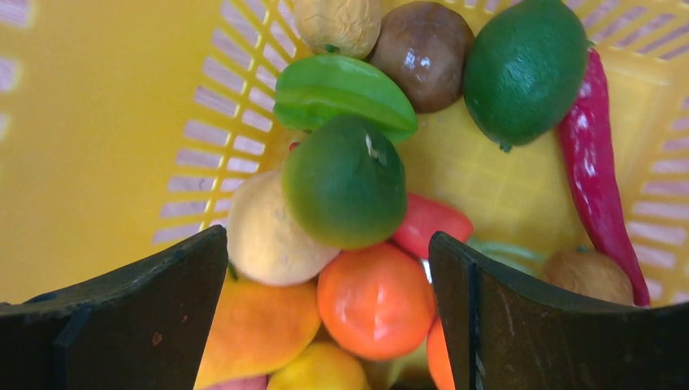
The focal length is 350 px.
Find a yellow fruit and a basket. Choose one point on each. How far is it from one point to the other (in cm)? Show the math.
Yellow fruit: pixel (338, 23), depth ≈ 20.9 cm
Basket: pixel (140, 130), depth ≈ 15.2 cm
Offset in the image plane ≈ 11.4 cm
Depth offset = 20.9 − 15.2 = 5.7 cm
Distance = √(offset in the image plane² + depth offset²) = √(11.4² + 5.7²) = 12.7 cm
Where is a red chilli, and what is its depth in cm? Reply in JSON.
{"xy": [584, 125], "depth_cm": 22.1}
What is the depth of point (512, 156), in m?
0.251
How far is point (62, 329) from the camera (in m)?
0.063
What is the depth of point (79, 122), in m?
0.127
